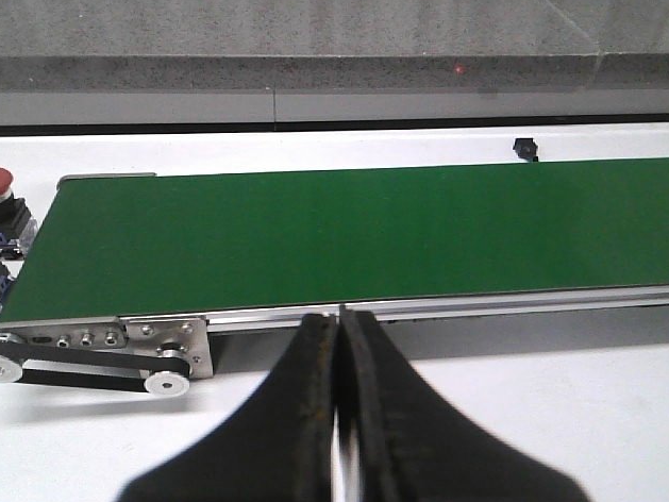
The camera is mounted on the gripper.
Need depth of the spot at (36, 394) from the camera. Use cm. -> 37.2 cm
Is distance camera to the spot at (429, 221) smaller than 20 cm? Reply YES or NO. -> NO
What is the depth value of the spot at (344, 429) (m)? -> 0.110 m
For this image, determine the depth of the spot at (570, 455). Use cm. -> 35.1 cm
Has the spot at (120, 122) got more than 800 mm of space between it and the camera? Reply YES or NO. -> NO
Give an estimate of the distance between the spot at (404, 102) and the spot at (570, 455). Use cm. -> 42.0 cm
